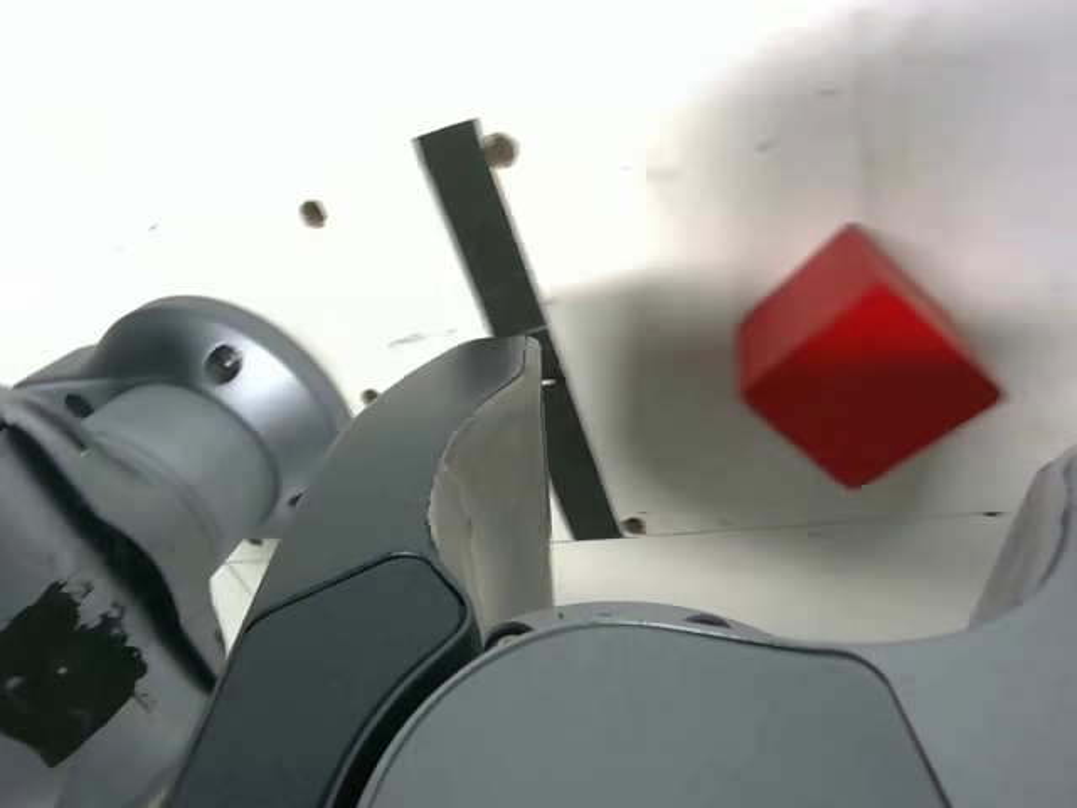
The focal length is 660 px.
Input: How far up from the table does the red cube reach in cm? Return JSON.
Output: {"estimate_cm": 4}
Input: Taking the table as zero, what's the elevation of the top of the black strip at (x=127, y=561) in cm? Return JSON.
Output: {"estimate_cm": 8}
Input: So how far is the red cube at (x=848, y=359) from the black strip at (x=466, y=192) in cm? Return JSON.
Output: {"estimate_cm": 11}
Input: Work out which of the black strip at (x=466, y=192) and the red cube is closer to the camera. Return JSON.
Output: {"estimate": "red cube"}
